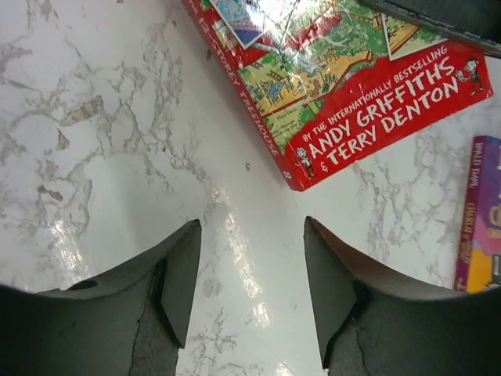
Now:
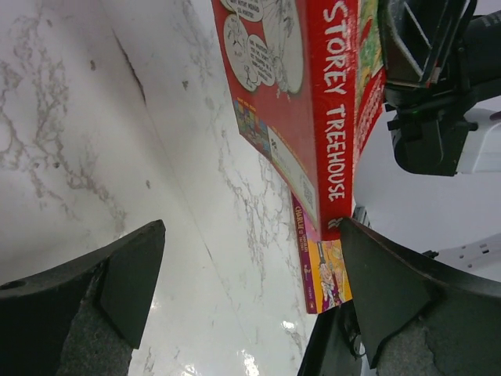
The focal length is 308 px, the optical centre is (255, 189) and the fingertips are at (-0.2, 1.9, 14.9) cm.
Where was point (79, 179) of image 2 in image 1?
[181, 161]
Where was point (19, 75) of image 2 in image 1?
[145, 77]
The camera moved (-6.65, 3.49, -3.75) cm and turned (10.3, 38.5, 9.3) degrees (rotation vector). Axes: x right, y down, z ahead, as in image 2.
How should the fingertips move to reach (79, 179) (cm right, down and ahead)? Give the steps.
In image 1: (181, 161)
Lens distortion: small
With the camera's turn undone = (181, 161) rotated by (-10.3, -38.5, -9.3) degrees = (-141, 263)
Parallax in x = -141 − 79 = -220 px
Pixels from centre = -141 − 255 = -396 px
Depth = (focal length × move right − pixels from centre × move ahead) ÷ parallax = (308 × (-6.65) − (-396) × (-3.75)) ÷ (-220) = (-2048.2 − 1485) ÷ (-220) = -3533.2 ÷ (-220) = 16.1 cm
Right of the camera = (x − centre x) × depth ÷ focal length = (79 − 255) × 16.1 ÷ 308 = -9.2 cm
Down from the camera = (y − centre y) × depth ÷ focal length = (179 − 189) × 16.1 ÷ 308 = -0.5 cm
From the fingertips = (right, down, depth) − fingertips = (-9.2, -0.5, 16.1) − (-0.2, 1.9, 14.9) = (-9.0, -2.4, 1.2) cm
Between the fingers? no
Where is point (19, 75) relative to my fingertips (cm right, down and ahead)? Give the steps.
In image 1: (145, 77)
Lens distortion: small
With the camera's turn undone = (145, 77) rotated by (-10.3, -38.5, -9.3) degrees = (-247, 134)
Parallax in x = -247 − 19 = -266 px
Pixels from centre = -247 − 255 = -502 px
Depth = (focal length × move right − pixels from centre × move ahead) ÷ parallax = (308 × (-6.65) − (-502) × (-3.75)) ÷ (-266) = (-2048.2 − 1882.5) ÷ (-266) = -3930.7 ÷ (-266) = 14.8 cm
Right of the camera ≈ -11.5 cm
Down from the camera ≈ -5.5 cm
From the fingertips = (right, down, depth) − fingertips = (-11.5, -5.5, 14.8) − (-0.2, 1.9, 14.9) = (-11.3, -7.4, -0.1) cm
Between the fingers? no
